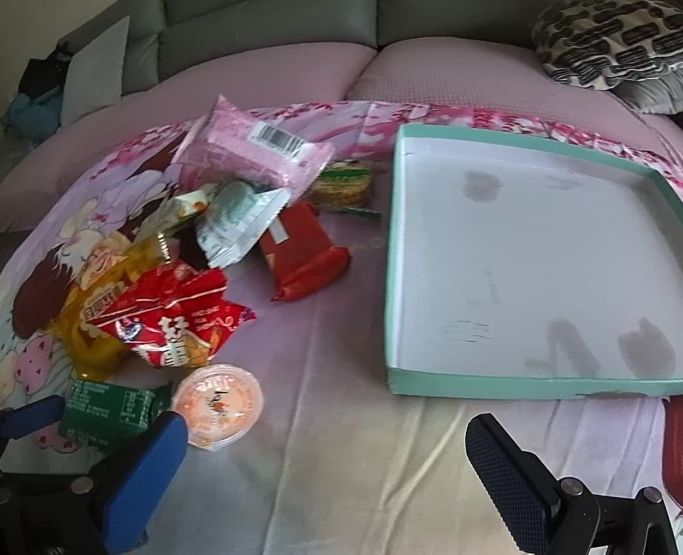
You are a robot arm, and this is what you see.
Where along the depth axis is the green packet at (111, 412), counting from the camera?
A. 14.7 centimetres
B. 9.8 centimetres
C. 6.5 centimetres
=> A. 14.7 centimetres
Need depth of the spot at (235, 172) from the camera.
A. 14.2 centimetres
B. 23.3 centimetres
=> B. 23.3 centimetres
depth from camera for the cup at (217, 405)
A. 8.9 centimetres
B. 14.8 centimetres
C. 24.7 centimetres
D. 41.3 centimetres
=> B. 14.8 centimetres
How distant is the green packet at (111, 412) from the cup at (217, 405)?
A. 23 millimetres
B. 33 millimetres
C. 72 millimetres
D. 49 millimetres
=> C. 72 millimetres
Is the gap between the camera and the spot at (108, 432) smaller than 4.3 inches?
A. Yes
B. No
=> B. No
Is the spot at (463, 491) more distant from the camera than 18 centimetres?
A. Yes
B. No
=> B. No
